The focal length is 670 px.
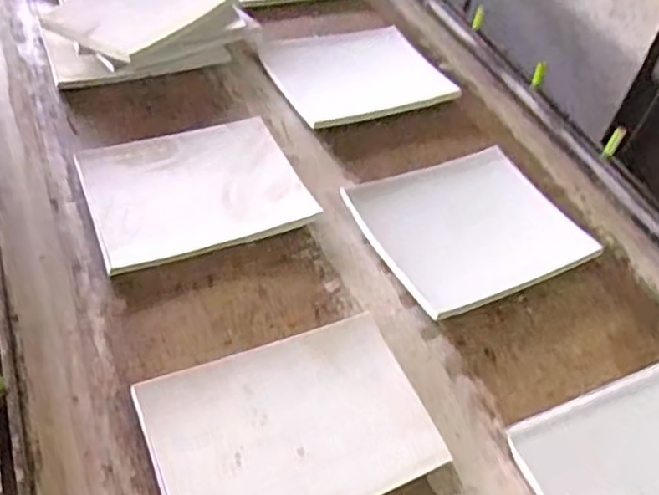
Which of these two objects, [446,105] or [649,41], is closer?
[446,105]

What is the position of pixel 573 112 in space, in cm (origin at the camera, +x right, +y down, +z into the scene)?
(51.0, -28.2, 139.8)

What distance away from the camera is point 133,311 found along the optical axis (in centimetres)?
75.4

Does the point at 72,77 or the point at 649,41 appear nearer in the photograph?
the point at 72,77

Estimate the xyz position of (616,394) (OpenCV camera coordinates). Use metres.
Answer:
(0.308, 0.158, 0.717)

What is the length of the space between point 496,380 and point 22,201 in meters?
0.626

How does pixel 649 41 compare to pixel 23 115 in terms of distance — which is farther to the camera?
pixel 649 41

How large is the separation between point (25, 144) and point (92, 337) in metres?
0.357

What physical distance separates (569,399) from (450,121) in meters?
0.494

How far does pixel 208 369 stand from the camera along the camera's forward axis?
2.287 ft

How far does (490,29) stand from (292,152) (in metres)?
0.869

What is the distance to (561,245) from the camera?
848mm

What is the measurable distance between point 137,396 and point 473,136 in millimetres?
650

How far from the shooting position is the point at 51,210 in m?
0.856

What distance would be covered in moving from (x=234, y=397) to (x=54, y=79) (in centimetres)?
59.3

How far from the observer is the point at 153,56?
3.302 feet

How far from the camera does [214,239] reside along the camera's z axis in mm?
823

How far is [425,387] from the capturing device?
73.1 cm

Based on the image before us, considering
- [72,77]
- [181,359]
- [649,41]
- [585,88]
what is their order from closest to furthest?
1. [181,359]
2. [72,77]
3. [649,41]
4. [585,88]

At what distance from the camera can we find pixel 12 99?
96.6 cm

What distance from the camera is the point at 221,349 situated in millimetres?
733

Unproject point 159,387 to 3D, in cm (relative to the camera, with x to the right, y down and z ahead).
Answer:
(-17.3, 14.3, 68.1)

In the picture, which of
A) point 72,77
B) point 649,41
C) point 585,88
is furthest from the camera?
point 585,88
